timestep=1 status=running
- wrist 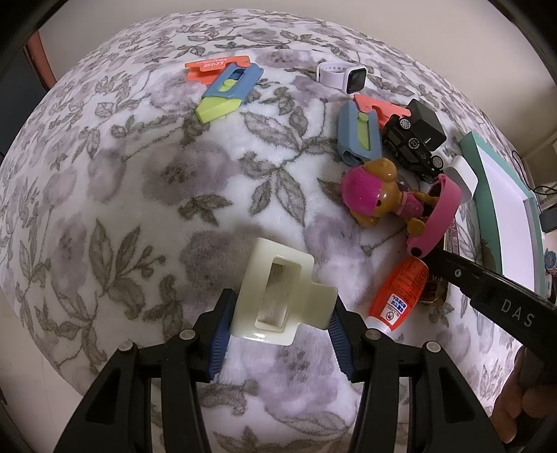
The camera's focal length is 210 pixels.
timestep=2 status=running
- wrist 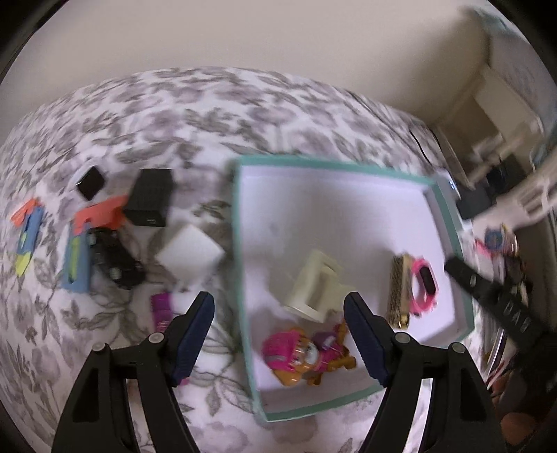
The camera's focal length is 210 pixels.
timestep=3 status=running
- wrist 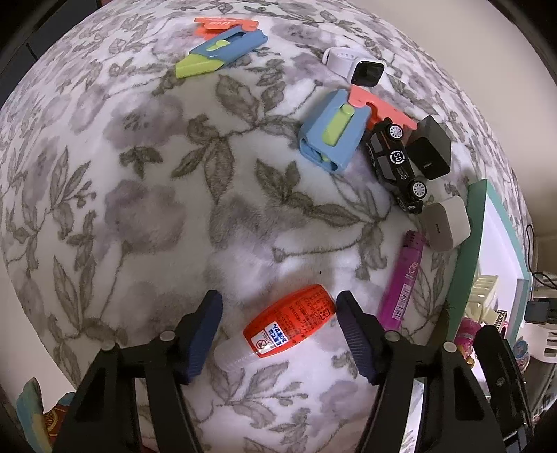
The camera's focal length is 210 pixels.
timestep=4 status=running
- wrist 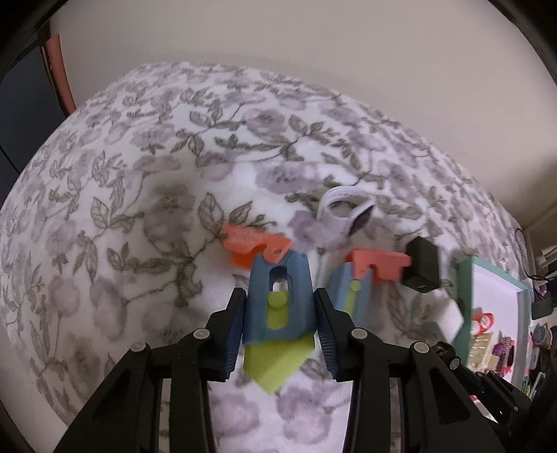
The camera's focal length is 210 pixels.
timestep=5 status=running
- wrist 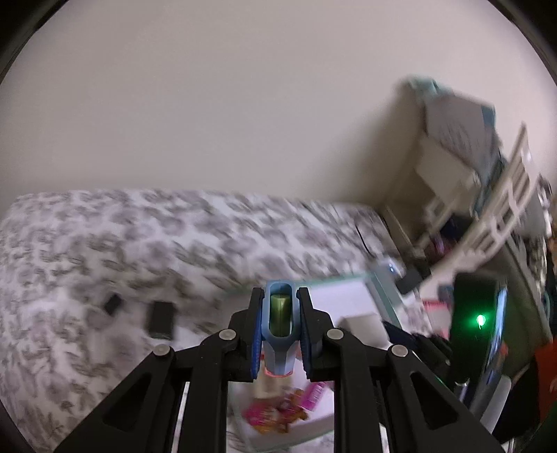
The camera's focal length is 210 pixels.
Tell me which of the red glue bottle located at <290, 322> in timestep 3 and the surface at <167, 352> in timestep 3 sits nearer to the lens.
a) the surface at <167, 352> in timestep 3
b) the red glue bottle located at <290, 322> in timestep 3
a) the surface at <167, 352> in timestep 3
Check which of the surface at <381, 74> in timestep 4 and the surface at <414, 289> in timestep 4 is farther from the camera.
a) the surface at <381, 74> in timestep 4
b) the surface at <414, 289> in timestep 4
a) the surface at <381, 74> in timestep 4
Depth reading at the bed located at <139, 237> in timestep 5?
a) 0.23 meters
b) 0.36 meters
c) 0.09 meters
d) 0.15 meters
b) 0.36 meters
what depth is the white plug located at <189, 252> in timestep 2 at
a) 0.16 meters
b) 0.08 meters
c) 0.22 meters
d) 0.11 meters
a) 0.16 meters
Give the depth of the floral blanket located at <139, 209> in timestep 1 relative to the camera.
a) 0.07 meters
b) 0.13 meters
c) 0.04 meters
b) 0.13 meters
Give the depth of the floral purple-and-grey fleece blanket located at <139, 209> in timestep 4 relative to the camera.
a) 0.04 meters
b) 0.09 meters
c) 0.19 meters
c) 0.19 meters
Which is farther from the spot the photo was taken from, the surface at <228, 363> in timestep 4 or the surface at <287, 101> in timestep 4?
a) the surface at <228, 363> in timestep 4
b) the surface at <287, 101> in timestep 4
b) the surface at <287, 101> in timestep 4
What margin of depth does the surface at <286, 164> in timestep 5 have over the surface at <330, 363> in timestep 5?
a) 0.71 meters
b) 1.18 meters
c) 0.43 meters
c) 0.43 meters
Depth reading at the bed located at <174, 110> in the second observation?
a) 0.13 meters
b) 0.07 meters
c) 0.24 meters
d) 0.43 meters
c) 0.24 meters
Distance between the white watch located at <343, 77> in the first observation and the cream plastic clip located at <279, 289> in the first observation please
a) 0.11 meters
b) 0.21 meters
b) 0.21 meters
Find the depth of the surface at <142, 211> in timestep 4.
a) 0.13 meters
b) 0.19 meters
b) 0.19 meters
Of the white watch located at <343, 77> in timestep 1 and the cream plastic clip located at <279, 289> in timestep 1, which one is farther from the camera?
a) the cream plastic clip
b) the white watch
b) the white watch
